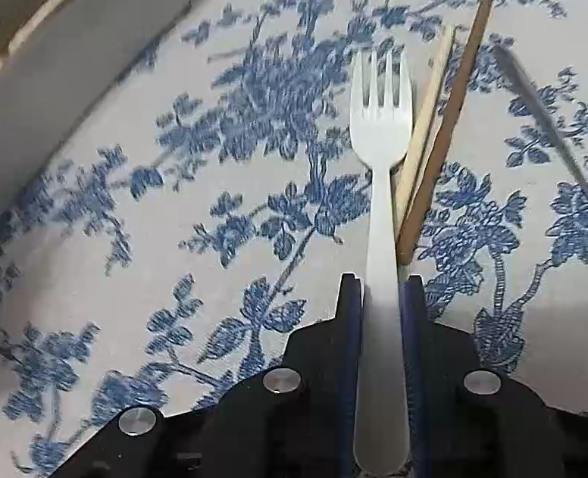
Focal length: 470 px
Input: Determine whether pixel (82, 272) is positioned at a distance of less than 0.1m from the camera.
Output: no
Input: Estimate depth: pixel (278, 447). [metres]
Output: 0.073m
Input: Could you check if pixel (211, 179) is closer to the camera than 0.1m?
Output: no
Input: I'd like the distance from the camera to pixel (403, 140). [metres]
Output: 0.169m
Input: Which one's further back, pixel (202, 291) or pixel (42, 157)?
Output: pixel (42, 157)
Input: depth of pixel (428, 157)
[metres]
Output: 0.166m
